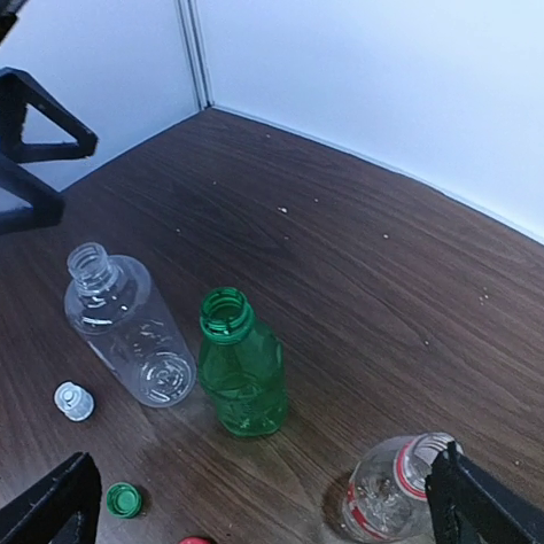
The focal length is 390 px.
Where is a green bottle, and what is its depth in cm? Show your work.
Location: (239, 366)
Edges: (199, 366), (281, 357)
Apparent span = √((281 - 199)² + (366 - 357)²) = 82 px
Actual span ≈ 5.3 cm
Distance from the camera = focal length × actual span / apparent span = 390 × 5.3 / 82 = 25.2 cm
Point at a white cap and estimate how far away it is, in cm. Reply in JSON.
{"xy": [74, 401], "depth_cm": 32.4}
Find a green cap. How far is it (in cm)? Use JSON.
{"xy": [122, 496], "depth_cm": 28.1}
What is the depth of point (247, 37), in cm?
61.9
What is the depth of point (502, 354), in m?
0.334
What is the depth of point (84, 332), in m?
0.253
